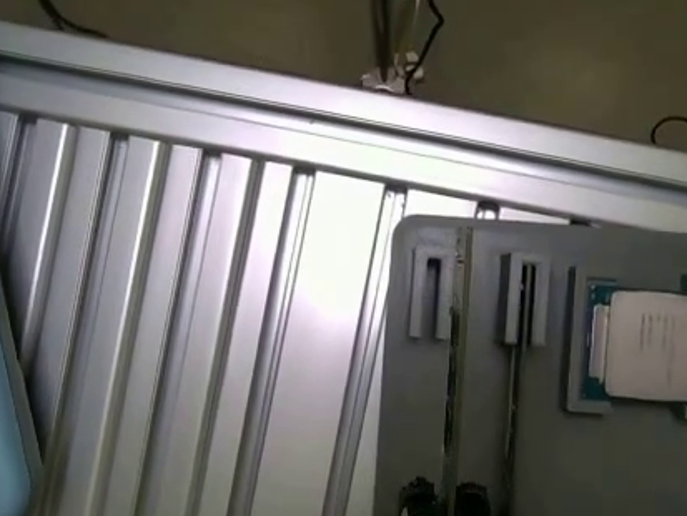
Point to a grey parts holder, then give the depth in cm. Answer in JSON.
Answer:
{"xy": [656, 490], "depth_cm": 24.9}

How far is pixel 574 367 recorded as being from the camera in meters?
0.247

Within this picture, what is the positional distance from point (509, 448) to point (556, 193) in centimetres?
10.6

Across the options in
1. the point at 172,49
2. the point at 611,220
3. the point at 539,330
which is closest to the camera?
the point at 539,330

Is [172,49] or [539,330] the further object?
[172,49]

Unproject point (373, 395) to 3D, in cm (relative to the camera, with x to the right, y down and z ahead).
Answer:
(1.3, 5.7, 26.7)

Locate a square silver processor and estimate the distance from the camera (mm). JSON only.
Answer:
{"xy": [654, 347], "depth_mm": 242}

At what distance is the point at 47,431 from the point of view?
0.273 meters

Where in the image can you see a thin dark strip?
(451, 390)

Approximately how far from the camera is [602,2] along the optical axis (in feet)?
3.728

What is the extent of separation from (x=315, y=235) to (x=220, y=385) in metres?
0.074

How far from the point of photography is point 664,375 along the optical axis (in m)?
0.241

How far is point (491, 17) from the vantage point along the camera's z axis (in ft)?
3.745

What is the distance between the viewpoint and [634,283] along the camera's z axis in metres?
0.254

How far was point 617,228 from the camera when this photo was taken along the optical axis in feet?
0.858

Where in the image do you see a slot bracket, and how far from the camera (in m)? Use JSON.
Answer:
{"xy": [431, 298], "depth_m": 0.261}

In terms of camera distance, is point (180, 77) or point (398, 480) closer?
point (398, 480)

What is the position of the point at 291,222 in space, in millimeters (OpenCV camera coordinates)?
(-21, -15, 280)

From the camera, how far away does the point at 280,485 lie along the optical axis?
26.9 cm

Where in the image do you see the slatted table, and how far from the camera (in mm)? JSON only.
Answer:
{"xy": [192, 340], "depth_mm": 275}

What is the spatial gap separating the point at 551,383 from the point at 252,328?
4.91 inches

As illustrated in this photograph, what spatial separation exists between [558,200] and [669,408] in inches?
3.78
